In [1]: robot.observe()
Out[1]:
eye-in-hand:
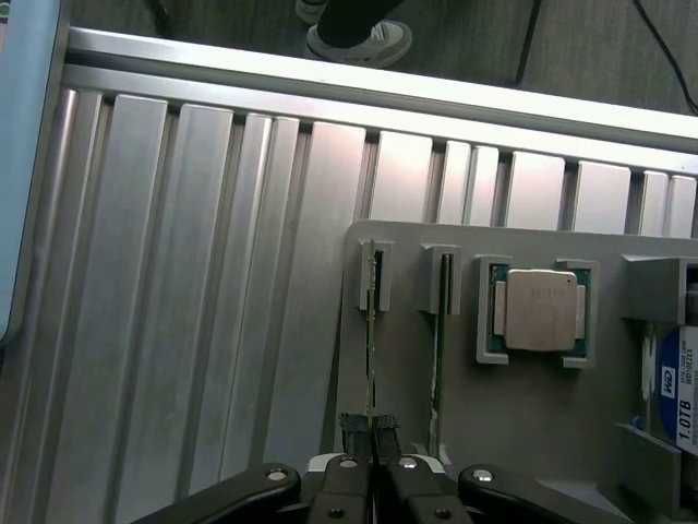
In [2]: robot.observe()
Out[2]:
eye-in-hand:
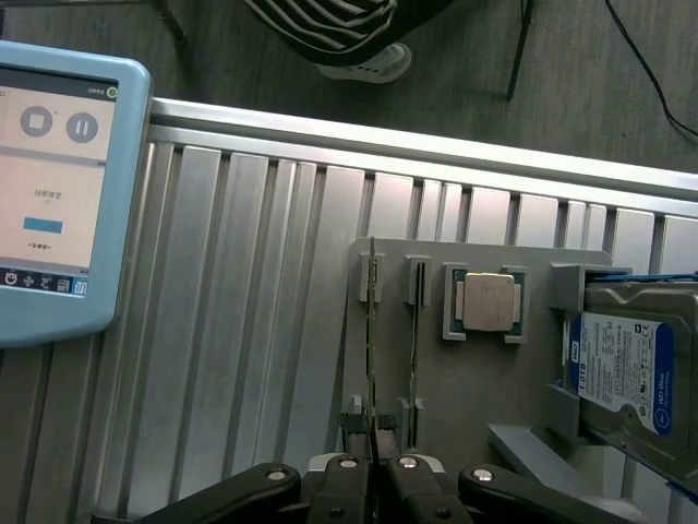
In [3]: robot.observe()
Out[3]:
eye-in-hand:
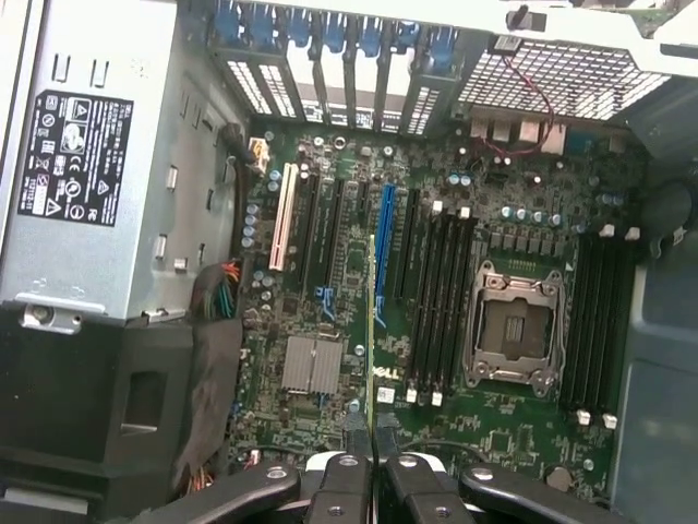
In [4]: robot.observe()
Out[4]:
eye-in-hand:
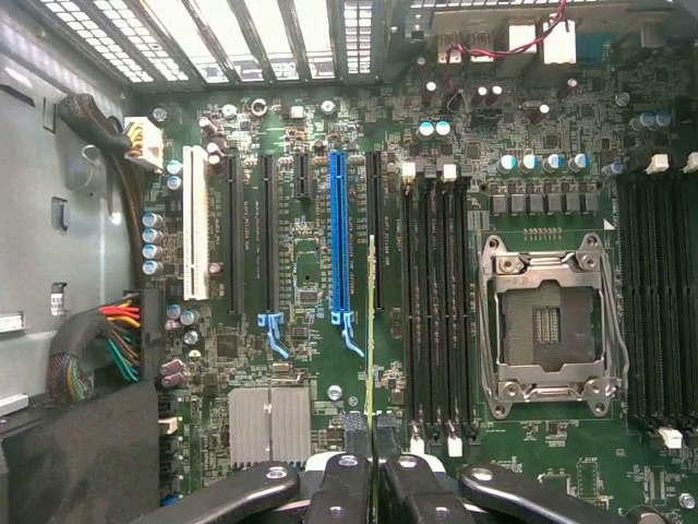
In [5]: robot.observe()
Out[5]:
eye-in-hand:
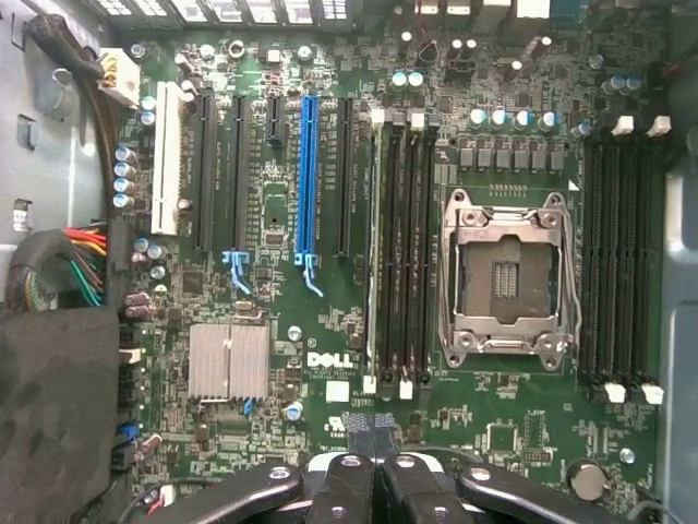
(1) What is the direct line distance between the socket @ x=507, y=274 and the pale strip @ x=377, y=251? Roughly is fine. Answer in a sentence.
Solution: My estimate is 3 inches.
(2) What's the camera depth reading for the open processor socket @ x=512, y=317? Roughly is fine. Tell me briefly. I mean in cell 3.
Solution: Depth: 14 inches.
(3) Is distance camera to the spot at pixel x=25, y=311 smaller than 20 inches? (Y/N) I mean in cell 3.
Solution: Y
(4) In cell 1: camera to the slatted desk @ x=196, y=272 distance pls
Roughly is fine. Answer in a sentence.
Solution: The depth is 10 inches.
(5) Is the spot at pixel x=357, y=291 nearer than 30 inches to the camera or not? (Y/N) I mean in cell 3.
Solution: Y
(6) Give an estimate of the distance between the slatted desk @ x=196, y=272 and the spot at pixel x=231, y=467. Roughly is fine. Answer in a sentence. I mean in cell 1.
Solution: I'd say 4 inches.
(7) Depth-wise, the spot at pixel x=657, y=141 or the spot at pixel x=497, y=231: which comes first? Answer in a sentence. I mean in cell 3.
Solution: The spot at pixel x=657, y=141 is nearer the lens.
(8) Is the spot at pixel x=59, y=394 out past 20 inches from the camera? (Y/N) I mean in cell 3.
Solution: N
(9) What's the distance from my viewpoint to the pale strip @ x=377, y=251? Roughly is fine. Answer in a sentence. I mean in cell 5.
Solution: The pale strip @ x=377, y=251 sits about 9 inches away.
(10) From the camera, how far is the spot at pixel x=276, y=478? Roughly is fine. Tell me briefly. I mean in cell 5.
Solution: Somewhere near 3 inches.
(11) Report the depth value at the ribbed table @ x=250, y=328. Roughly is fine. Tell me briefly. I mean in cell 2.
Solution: 14 inches from the camera.
